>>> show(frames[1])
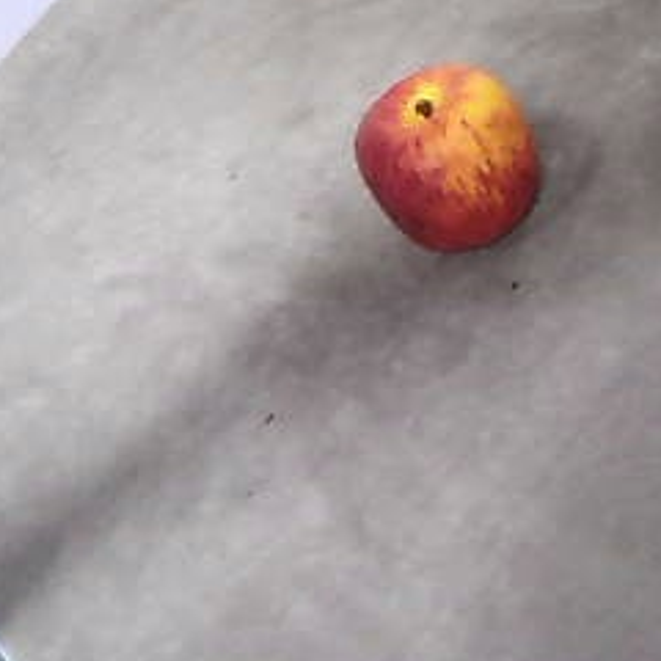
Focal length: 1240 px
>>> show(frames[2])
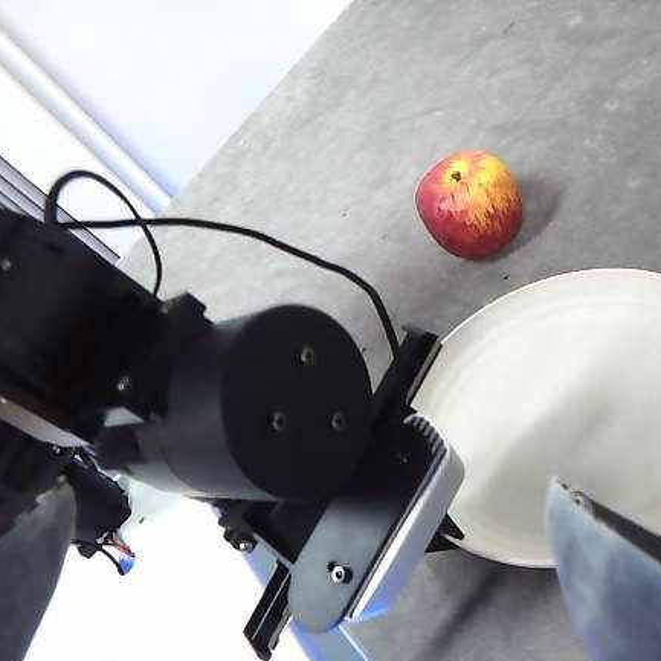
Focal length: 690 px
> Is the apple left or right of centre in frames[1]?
right
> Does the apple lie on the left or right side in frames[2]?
right
